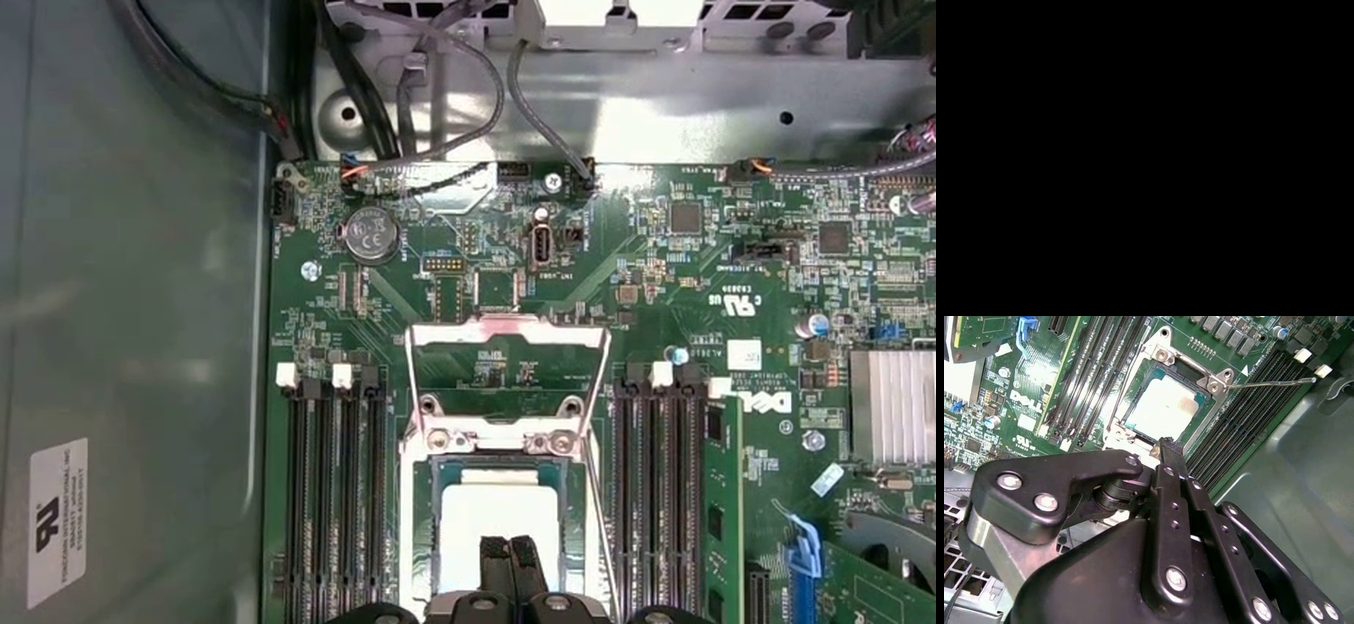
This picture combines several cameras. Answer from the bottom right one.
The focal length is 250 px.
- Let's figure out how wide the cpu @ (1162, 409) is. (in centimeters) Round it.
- around 4 cm
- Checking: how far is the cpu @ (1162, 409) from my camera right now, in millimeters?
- around 198 mm
